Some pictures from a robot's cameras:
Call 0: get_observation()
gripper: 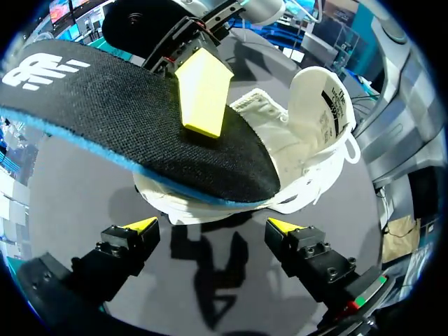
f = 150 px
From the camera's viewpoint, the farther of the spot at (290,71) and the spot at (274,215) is the spot at (290,71).
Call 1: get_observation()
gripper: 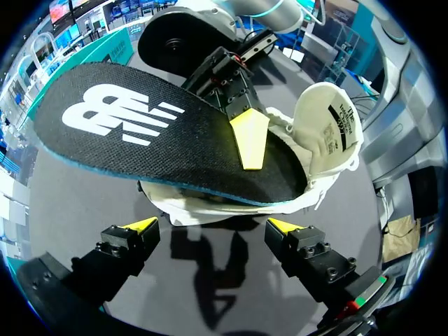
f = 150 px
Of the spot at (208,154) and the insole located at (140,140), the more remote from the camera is the spot at (208,154).
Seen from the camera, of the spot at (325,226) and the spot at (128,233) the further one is the spot at (325,226).
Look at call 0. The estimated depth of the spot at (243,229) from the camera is 0.18 metres.
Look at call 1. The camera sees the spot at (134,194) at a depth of 0.19 metres.
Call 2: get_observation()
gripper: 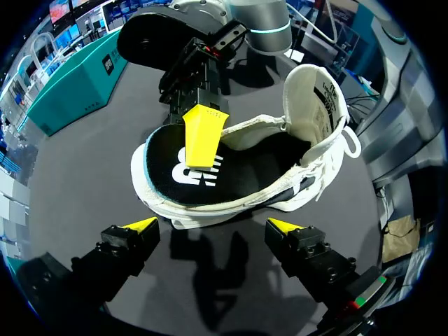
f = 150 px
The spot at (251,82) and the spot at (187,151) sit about 0.30 metres from each other.
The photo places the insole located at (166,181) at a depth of 0.09 metres.
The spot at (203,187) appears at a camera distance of 0.11 metres.
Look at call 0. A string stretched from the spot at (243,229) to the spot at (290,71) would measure 0.47 metres.
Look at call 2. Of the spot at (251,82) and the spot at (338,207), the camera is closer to the spot at (338,207).
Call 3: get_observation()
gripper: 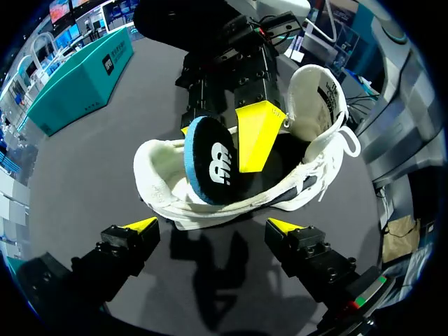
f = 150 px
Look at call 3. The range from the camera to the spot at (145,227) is 0.09 metres.
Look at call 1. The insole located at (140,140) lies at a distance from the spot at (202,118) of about 0.04 metres.
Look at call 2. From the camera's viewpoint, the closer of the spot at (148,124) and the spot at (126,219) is the spot at (126,219).
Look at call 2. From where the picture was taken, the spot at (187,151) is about 0.10 metres away.
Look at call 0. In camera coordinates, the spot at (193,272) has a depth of 0.15 metres.
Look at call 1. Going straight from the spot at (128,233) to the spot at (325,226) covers 0.26 metres.
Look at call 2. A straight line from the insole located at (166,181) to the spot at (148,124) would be 0.20 metres long.
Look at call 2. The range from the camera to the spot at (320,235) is 0.06 metres.
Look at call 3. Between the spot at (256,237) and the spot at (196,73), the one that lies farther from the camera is the spot at (256,237).
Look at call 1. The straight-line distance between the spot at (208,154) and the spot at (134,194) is 0.17 metres.
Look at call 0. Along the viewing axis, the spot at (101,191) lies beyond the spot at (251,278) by 0.03 metres.
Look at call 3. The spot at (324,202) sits 0.20 metres from the camera.
